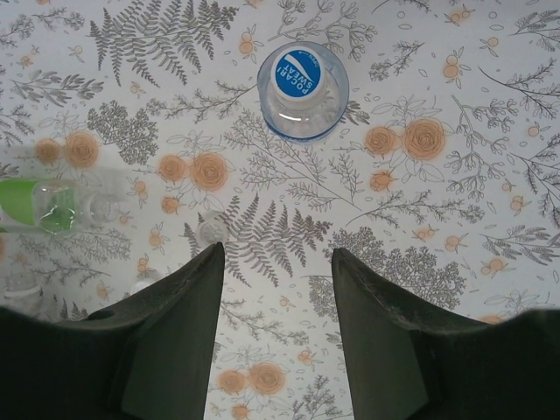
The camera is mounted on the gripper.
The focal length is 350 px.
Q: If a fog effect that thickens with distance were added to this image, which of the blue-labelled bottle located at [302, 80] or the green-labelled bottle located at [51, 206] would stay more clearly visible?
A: the blue-labelled bottle
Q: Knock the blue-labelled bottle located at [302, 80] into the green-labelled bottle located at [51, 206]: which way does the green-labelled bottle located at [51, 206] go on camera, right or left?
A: left
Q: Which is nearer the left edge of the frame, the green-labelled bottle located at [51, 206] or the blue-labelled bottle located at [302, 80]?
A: the green-labelled bottle
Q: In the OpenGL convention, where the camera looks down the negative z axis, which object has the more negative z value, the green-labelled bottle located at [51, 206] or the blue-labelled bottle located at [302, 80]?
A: the green-labelled bottle
